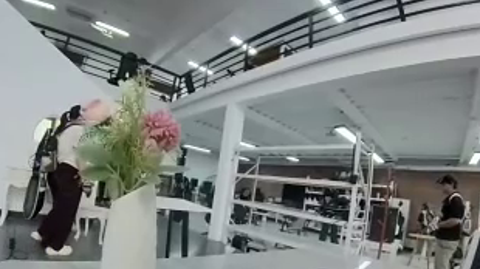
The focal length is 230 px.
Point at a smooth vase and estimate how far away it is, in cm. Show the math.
Pixel: (129, 245)
Edge pixels: (104, 242), (155, 245)
Size in pixels = sqrt((155 - 104)^2 + (245 - 242)^2) = 51 px
True size ≈ 6.4 cm
Distance = focal length * true size / size in pixels = 230 * 6.4 / 51 = 28.9 cm
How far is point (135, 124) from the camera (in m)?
0.258
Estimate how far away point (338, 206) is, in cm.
236.9
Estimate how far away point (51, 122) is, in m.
2.833
